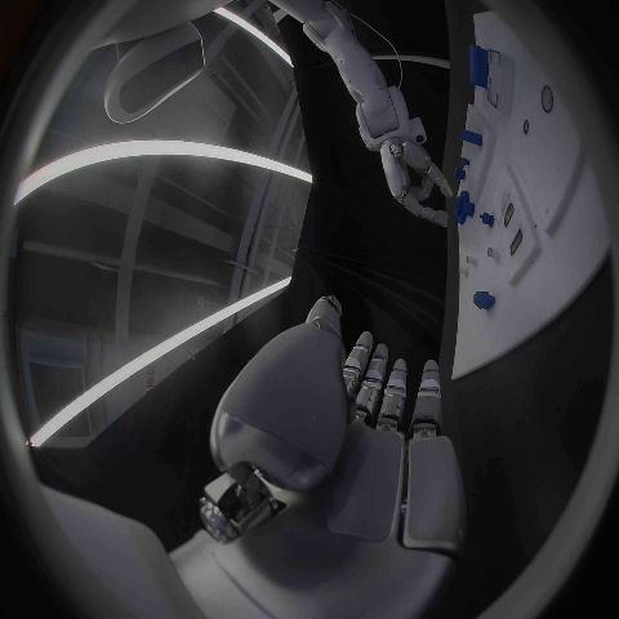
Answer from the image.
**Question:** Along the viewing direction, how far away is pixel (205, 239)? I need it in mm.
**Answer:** I'd estimate 1891 mm.

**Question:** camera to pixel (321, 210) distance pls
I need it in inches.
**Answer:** 58.1 in, roughly.

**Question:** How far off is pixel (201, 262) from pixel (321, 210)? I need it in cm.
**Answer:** 154.2 cm

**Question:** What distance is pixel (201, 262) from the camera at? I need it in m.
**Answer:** Close to 1.924 m.

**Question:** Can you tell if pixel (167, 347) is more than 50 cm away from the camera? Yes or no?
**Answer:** yes

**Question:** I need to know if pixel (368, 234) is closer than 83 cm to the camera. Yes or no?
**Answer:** no

